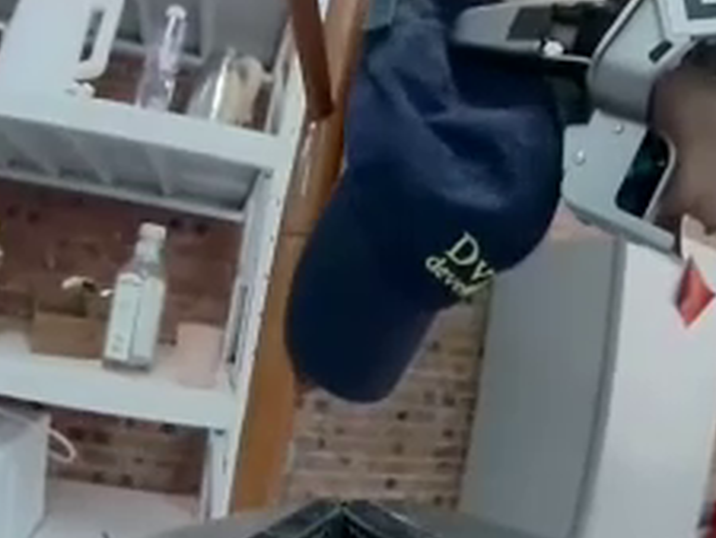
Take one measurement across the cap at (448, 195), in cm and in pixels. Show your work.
Real span ≈ 10.6 cm
Edge pixels: (342, 167), (548, 222)
Apparent span = √((548 − 342)² + (222 − 167)²) = 213 px
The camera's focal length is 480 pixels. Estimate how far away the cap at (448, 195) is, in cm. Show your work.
Depth = focal length × real span ÷ apparent span = 480 × 10.6 ÷ 213 = 23.9 cm
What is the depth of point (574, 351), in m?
1.11
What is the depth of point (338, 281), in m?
0.25
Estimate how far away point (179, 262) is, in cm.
131.3
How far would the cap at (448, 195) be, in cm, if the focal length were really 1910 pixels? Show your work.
Depth = focal length × real span ÷ apparent span = 1910 × 10.6 ÷ 213 = 95.1 cm
